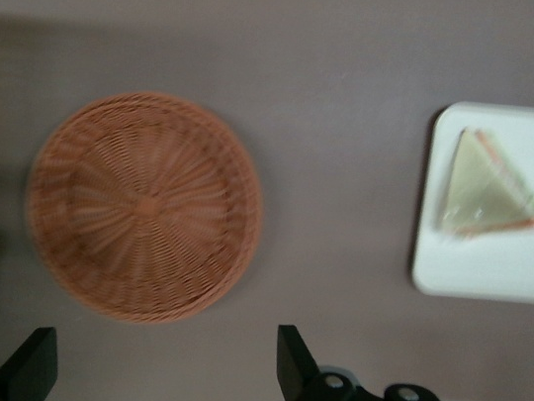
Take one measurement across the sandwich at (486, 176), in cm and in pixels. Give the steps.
Physical span ~ 14.5 cm
Opposite edges: (486, 130), (486, 233)
Span in pixels = 233 - 130 = 103 px
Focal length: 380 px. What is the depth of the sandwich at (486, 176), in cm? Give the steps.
Distance from the camera = focal length * physical span / span in pixels = 380 * 14.5 / 103 = 53.5 cm
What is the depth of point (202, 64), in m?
0.511
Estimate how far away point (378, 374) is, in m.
0.556
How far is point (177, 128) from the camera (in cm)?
49.4
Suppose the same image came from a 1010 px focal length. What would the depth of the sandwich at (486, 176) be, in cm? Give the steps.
Distance from the camera = focal length * physical span / span in pixels = 1010 * 14.5 / 103 = 142.2 cm
